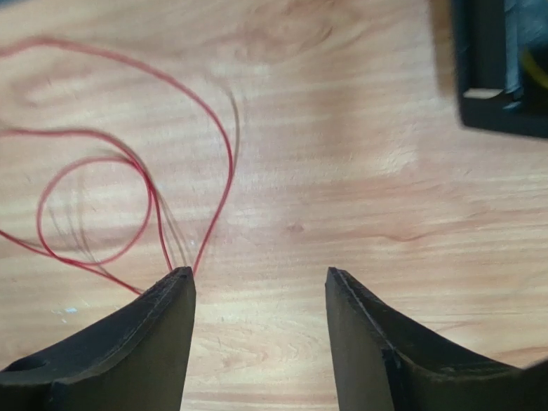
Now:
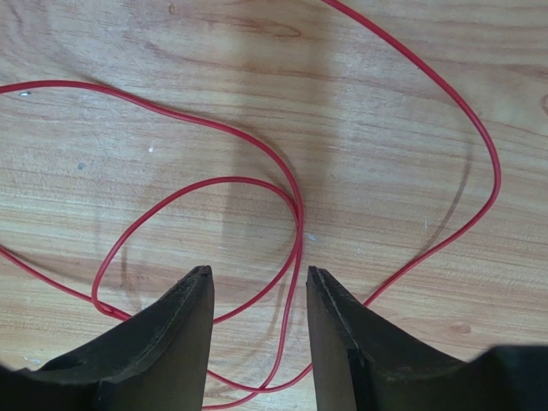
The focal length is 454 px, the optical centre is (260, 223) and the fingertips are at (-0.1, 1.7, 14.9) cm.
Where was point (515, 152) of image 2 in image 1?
[241, 91]
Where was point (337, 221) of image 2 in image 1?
[168, 171]
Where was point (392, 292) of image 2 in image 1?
[229, 211]
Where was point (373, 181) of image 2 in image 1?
[172, 138]
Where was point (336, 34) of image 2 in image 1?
[105, 65]
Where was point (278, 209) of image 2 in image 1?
[132, 173]
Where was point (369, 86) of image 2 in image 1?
[137, 84]
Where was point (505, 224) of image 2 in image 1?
[269, 140]
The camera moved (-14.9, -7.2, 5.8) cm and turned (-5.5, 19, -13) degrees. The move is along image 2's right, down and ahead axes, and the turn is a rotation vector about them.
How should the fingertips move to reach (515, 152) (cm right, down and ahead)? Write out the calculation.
Same point in image 1: (241, 91)
Lens distortion: small
With the camera's turn undone = (241, 91) rotated by (5.5, -19, 13) degrees = (120, 13)
Shift in x = 120 - 515 = -395 px
Pixels from centre = 120 - 260 = -140 px
Depth = (focal length × move right - pixels from centre × move ahead) / shift = (454 × (-14.9) - (-140) × 5.8) / (-395) = (-6764.6 - (-812)) / (-395) = -5952.6 / (-395) = 15.1 cm
Right of the camera = (x - centre x) × depth / focal length = (515 - 260) × 15.1 / 454 = 8.5 cm
Down from the camera = (y - centre y) × depth / focal length = (152 - 223) × 15.1 / 454 = -2.4 cm
Offset = (right, down, depth) - fingertips = (8.5, -2.4, 15.1) - (-0.1, 1.7, 14.9) = (8.6, -4.1, 0.2) cm
Is that point where the fingertips would close? no
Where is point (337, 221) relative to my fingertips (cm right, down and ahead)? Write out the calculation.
Same point in image 1: (168, 171)
Lens distortion: small
With the camera's turn undone = (168, 171) rotated by (5.5, -19, 13) degrees = (13, 75)
Shift in x = 13 - 337 = -324 px
Pixels from centre = 13 - 260 = -247 px
Depth = (focal length × move right - pixels from centre × move ahead) / shift = (454 × (-14.9) - (-247) × 5.8) / (-324) = (-6764.6 - (-1432.6)) / (-324) = -5332 / (-324) = 16.5 cm
Right of the camera = (x - centre x) × depth / focal length = (337 - 260) × 16.5 / 454 = 2.8 cm
Down from the camera = (y - centre y) × depth / focal length = (221 - 223) × 16.5 / 454 = -0.1 cm
Offset = (right, down, depth) - fingertips = (2.8, -0.1, 16.5) - (-0.1, 1.7, 14.9) = (2.9, -1.8, 1.6) cm
Is that point where the fingertips would close? no
